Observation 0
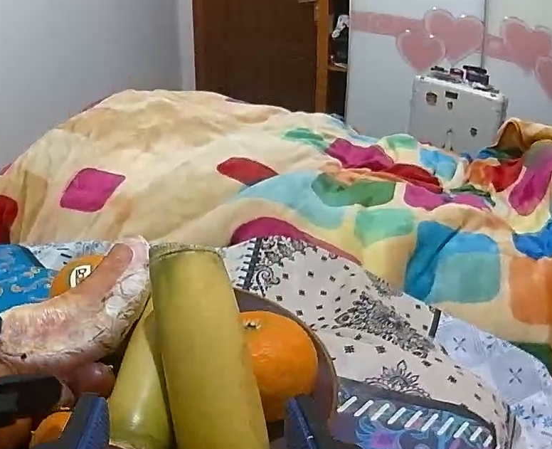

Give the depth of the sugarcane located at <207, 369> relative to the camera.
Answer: 16.3 cm
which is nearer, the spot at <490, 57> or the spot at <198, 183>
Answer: The spot at <198, 183>
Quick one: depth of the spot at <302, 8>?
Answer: 236.5 cm
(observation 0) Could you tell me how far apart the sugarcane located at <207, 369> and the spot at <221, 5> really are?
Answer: 274.8 cm
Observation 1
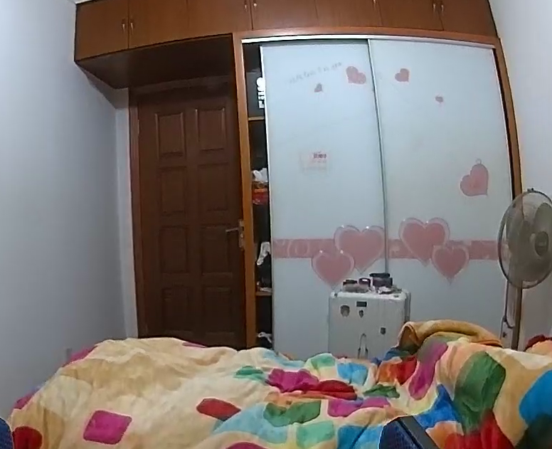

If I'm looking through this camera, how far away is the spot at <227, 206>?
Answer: 293.1 cm
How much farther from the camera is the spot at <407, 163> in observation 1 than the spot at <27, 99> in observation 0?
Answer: 77.0 cm
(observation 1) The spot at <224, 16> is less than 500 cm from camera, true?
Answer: Yes
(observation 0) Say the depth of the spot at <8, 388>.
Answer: 12.2 cm
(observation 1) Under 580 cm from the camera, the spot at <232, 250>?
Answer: Yes
